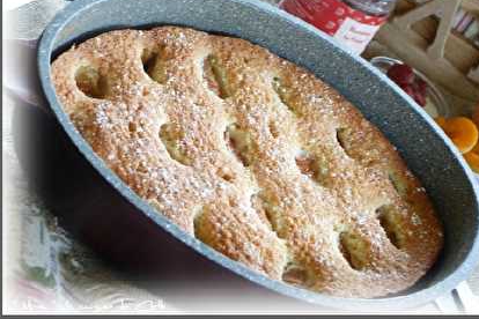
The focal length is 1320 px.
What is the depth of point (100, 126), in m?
0.811
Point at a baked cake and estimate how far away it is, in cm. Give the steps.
Position in the image: (253, 158)
Endpoints: (69, 51), (430, 262)
Span in the image = √((430 − 69)² + (262 − 51)²) = 418 px
Real span ≈ 27.3 cm
Depth = focal length × real span / span in the image = 1320 × 27.3 / 418 = 86.2 cm
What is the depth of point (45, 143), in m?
0.777
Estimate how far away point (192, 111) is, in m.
0.864
